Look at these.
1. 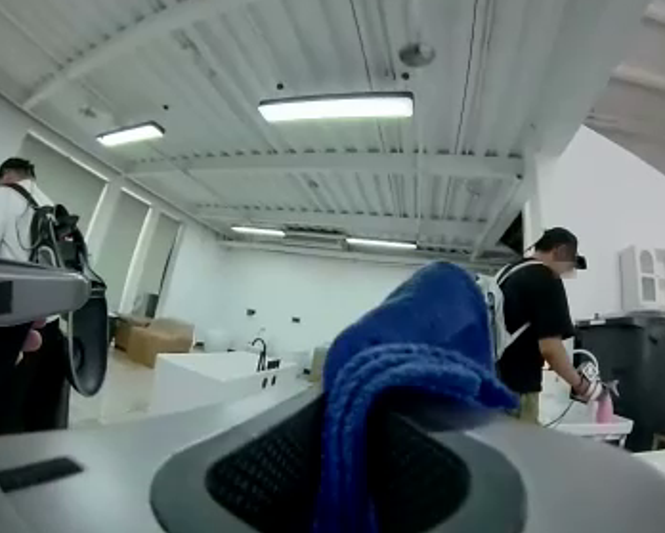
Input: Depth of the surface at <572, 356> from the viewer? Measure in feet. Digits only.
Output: 5.4
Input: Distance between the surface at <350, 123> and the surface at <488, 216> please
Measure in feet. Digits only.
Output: 8.3
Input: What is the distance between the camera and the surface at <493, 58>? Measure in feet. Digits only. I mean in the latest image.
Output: 4.9
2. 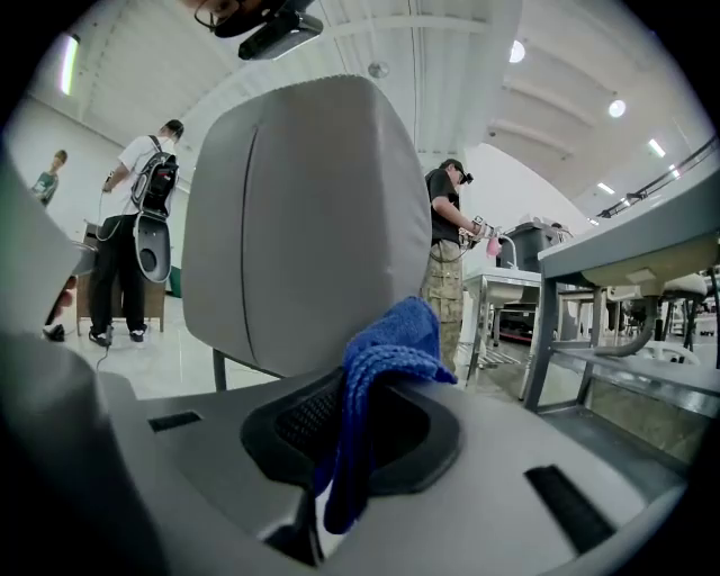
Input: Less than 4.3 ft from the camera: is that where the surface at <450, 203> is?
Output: Yes
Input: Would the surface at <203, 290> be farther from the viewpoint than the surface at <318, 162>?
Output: Yes
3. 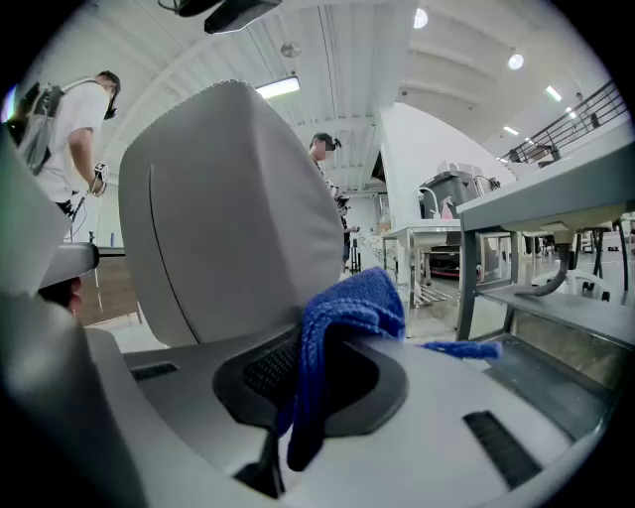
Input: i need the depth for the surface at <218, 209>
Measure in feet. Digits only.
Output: 0.4
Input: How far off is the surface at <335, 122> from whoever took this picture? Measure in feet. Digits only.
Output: 7.1
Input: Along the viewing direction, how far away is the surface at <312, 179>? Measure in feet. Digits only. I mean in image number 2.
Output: 0.5
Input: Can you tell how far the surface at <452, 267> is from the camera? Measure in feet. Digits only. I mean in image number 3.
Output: 3.8
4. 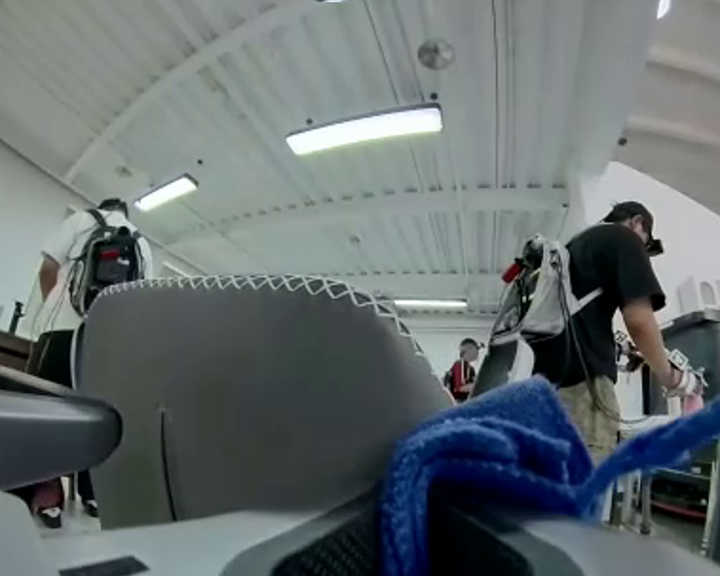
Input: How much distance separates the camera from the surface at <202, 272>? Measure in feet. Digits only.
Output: 17.6
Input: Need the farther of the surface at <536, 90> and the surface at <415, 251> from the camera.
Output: surface at <415, 251>
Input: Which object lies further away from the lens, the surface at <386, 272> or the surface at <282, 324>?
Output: surface at <386, 272>
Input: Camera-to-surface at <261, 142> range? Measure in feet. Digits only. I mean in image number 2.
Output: 0.5
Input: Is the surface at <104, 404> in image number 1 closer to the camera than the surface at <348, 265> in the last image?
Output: Yes
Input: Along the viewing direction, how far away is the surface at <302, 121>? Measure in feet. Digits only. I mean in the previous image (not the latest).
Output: 7.1
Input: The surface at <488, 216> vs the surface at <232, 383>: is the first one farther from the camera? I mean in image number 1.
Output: Yes
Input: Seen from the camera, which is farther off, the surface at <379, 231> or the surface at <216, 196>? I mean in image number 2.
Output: surface at <216, 196>
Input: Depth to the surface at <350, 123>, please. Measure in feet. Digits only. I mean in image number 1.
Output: 8.3
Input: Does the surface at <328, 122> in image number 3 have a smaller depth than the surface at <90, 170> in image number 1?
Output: Yes
